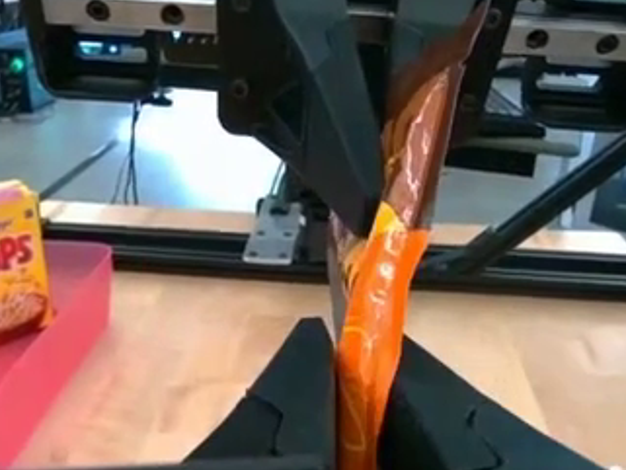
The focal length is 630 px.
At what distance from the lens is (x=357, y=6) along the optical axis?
0.567ft

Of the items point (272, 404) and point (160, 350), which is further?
point (160, 350)

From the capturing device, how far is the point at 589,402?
48.7 centimetres

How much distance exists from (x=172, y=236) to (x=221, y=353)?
21.1cm

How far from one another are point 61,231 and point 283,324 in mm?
308

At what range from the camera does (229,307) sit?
23.53 inches

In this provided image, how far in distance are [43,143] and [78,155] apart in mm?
357

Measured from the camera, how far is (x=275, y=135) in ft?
0.542

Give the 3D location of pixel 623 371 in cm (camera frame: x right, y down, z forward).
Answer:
(25.3, 11.2, 52.6)

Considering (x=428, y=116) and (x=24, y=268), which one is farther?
(x=24, y=268)

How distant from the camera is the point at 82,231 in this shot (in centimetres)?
70.5

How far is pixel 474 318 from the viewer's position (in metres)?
0.596

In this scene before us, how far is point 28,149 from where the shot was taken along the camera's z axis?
3.728 meters

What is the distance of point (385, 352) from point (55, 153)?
12.847 ft

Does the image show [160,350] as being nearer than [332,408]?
No

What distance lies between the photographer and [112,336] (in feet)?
1.785

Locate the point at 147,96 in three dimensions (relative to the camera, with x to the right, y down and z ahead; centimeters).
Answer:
(-5.1, -4.2, 19.2)

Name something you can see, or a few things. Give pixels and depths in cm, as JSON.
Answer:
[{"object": "thin orange-brown packet", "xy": [379, 295], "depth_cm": 9.1}]
